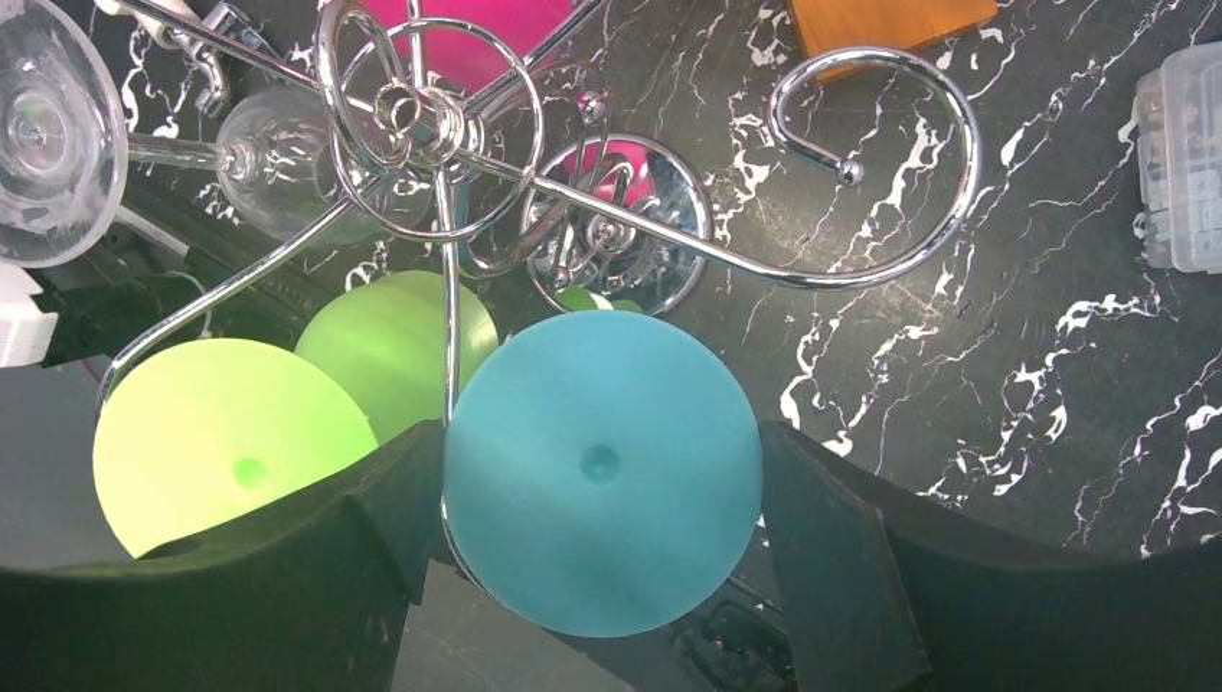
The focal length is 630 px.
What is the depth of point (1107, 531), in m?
0.44
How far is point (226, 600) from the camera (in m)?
0.06
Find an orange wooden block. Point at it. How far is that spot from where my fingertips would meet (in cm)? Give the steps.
Where the fingertips would meet: pixel (604, 432), depth ≈ 14.9 cm
Orange wooden block: pixel (918, 28), depth ≈ 41.1 cm
Forward = object depth - fingertip depth = 41.1 - 14.9 = 26.2 cm
Right of the fingertips ≈ 20.6 cm
Down from the fingertips ≈ -23.4 cm
Straight-line distance = sqrt(forward^2 + right^2 + down^2) = sqrt(26.2^2 + 20.6^2 + (-23.4)^2) = 40.7 cm
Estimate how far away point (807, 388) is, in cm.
46.4
